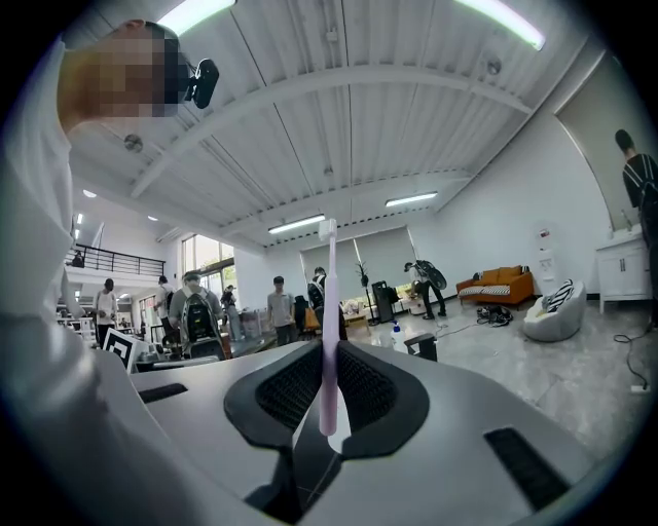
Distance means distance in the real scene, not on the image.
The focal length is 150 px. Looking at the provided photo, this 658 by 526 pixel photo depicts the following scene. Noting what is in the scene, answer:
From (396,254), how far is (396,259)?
0.522 feet

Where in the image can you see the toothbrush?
(327, 327)

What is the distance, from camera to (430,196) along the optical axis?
2725 millimetres

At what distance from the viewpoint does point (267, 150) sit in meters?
1.562

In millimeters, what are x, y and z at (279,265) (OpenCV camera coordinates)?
(-1581, 10, 4701)

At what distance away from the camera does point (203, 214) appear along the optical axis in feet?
7.577

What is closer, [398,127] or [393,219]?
[398,127]

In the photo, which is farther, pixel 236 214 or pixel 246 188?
pixel 236 214

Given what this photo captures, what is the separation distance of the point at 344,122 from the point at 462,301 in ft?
14.292

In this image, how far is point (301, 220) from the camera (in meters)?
2.905

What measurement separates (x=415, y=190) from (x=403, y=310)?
3.185m

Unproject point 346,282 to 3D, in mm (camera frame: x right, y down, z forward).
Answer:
(506, 496, 4531)

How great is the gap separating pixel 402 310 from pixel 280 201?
412.5 cm

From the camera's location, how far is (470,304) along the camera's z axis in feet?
9.411

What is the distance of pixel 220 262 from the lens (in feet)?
17.122

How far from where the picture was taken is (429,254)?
418.8 centimetres

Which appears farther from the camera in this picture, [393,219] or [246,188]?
[393,219]

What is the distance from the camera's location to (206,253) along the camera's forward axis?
17.581 ft
